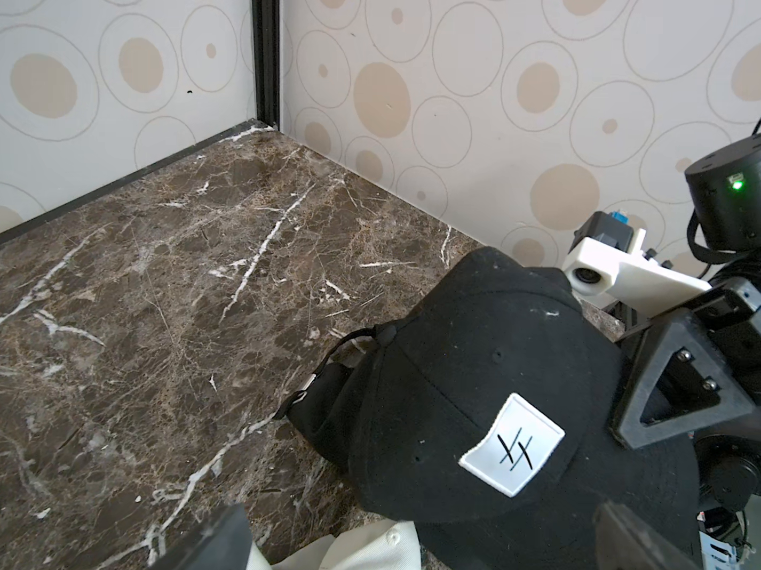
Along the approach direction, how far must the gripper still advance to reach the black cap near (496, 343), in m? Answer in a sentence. The remaining forward travel before the fingers are even with the black cap near (496, 343) is 0.110 metres.
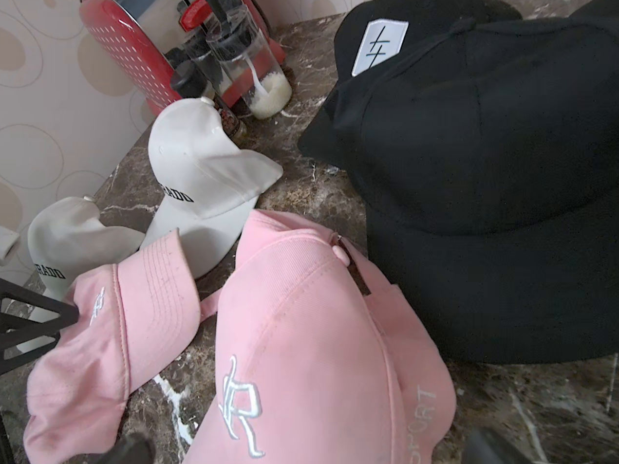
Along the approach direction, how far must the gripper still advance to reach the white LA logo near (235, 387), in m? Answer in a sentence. The remaining forward travel before the fingers are even with the white LA logo near (235, 387) is 0.066 metres.
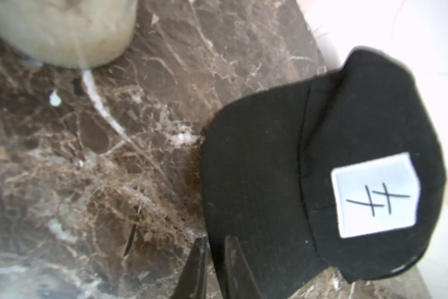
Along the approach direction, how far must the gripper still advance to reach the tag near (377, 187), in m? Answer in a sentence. The remaining forward travel before the fingers are even with the tag near (377, 187) is 0.020 metres.
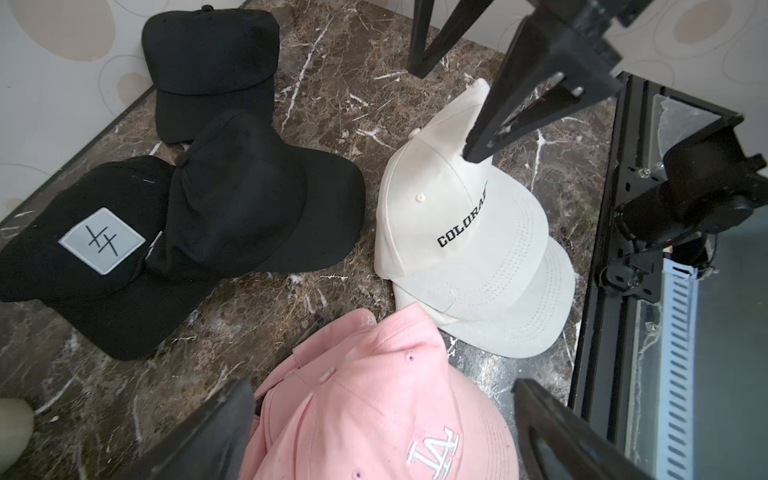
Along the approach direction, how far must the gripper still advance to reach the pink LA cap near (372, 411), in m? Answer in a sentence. The remaining forward travel before the fingers are even with the pink LA cap near (372, 411) is 0.045 metres.
